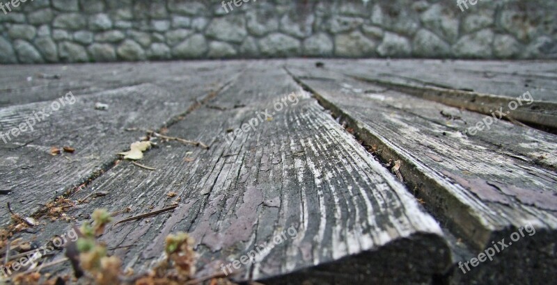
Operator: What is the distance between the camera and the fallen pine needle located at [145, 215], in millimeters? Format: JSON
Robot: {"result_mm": 215}
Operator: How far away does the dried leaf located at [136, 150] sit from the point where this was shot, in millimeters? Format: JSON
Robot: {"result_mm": 322}
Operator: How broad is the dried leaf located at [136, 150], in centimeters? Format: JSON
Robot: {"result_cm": 1.5}
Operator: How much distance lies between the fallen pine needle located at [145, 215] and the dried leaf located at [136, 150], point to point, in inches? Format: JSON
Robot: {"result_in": 4.8}
